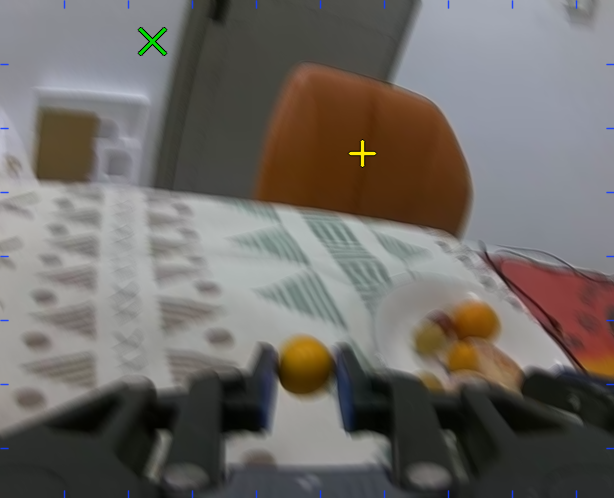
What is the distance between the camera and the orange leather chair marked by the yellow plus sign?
The picture puts the orange leather chair marked by the yellow plus sign at a depth of 78.1 centimetres.

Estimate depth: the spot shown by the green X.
Measured from the camera, the spot shown by the green X is 132.5 centimetres away.

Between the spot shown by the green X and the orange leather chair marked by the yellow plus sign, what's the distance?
The estimated distance from the orange leather chair marked by the yellow plus sign to the spot shown by the green X is 104.8 centimetres.

